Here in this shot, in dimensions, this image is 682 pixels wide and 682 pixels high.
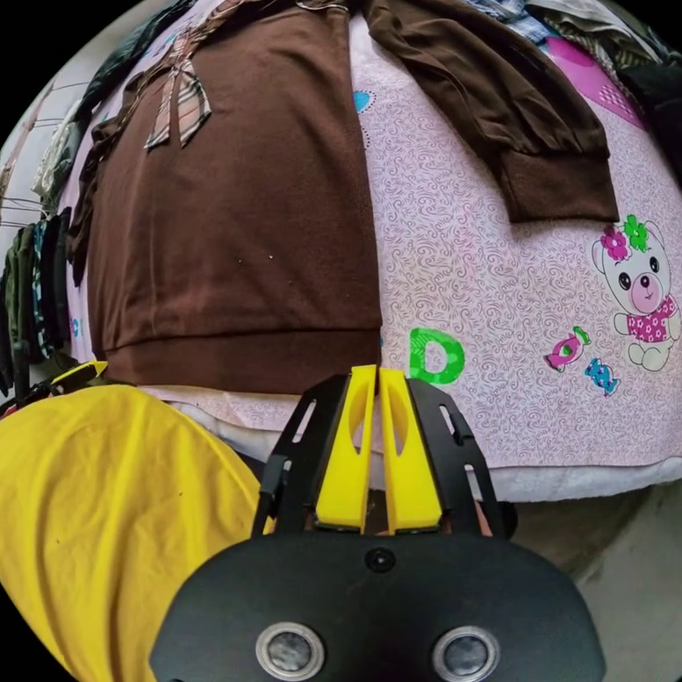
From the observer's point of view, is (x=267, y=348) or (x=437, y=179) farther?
(x=267, y=348)

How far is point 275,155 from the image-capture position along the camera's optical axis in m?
0.208

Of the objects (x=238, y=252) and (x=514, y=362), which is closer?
(x=514, y=362)

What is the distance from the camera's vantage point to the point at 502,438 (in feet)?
0.621

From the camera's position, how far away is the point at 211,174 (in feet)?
0.767

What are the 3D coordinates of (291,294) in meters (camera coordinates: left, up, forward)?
(0.045, 0.043, 0.223)

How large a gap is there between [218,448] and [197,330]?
0.137m

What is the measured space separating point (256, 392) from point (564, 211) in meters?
0.343

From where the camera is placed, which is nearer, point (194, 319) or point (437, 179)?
point (437, 179)

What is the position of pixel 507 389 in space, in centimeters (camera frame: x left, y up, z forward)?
(-14.8, -4.0, 18.3)

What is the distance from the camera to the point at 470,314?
184mm

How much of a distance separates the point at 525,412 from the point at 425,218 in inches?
7.76

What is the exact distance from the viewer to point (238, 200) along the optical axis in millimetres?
228

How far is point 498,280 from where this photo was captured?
174 mm

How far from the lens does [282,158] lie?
0.676 feet

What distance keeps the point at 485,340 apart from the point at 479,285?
4.6 cm

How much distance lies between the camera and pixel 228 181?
228 mm

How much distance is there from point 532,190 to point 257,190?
0.816 feet

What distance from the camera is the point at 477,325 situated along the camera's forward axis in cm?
18.3

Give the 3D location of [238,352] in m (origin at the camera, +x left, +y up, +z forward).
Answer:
(0.110, -0.010, 0.254)

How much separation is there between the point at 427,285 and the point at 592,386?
0.196 meters
